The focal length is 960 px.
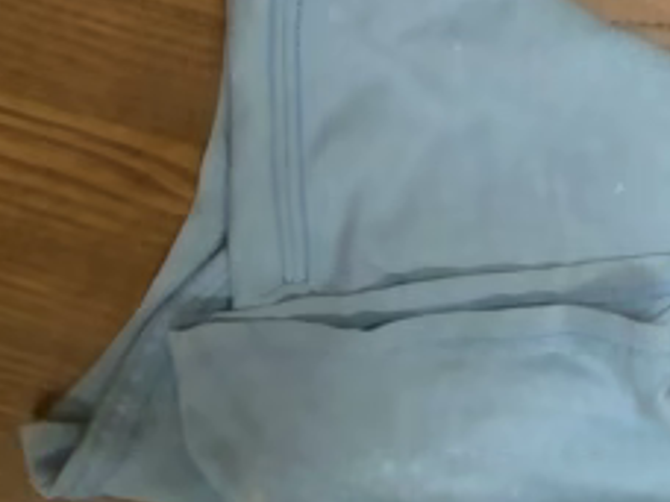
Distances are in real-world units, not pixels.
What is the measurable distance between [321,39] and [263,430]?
0.123 m

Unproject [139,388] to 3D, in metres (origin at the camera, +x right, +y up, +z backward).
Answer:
(-0.060, -0.043, -0.306)

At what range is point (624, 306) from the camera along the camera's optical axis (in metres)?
0.302

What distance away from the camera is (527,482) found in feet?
1.016

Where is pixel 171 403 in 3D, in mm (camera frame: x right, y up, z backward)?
(-50, -48, -306)

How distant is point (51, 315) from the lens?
1.030ft

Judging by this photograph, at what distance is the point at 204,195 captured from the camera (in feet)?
0.993

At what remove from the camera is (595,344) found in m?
0.298

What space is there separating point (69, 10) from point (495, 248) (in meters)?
0.151

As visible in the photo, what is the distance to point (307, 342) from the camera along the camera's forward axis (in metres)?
0.303

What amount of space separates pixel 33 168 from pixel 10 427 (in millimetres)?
84

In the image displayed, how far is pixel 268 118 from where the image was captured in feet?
0.950

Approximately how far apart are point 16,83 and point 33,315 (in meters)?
0.073

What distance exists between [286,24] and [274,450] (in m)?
0.132

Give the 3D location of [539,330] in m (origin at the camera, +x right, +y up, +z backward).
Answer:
(0.065, -0.025, -0.299)

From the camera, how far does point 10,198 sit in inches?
12.17

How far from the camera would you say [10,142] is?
30.7 centimetres

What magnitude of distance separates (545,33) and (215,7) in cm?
10.2
